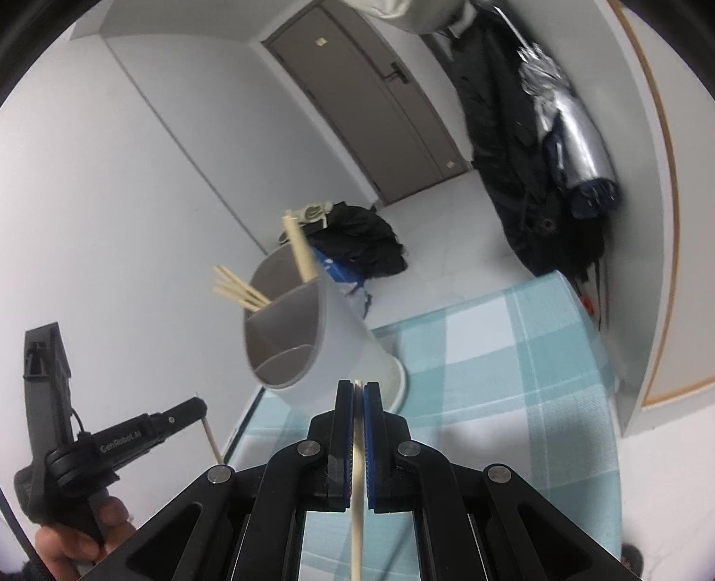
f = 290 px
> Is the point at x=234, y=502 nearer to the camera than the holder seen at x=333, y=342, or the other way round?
point at x=234, y=502
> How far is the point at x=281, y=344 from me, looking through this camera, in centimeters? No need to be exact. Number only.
28
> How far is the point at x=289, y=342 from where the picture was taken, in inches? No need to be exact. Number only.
11
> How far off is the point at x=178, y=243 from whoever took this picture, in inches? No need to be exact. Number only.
42
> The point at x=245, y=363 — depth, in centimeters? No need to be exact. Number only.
118
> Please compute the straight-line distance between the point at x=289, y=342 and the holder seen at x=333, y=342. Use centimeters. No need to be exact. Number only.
7
